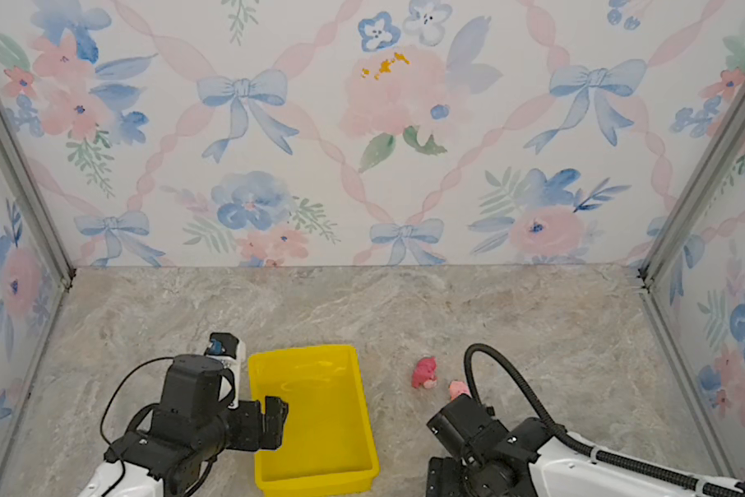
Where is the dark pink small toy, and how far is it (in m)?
(425, 374), 1.030 m
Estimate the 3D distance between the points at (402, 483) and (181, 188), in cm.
64.7
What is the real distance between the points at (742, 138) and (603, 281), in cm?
33.0
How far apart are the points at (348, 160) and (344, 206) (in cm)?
9.9
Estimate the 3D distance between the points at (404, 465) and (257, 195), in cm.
54.8
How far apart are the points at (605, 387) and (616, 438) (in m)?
0.104
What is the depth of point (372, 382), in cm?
106.4
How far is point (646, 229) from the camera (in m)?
1.186
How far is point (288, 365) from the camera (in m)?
1.081
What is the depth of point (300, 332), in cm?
113.1
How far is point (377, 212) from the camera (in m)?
1.160
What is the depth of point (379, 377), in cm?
107.0
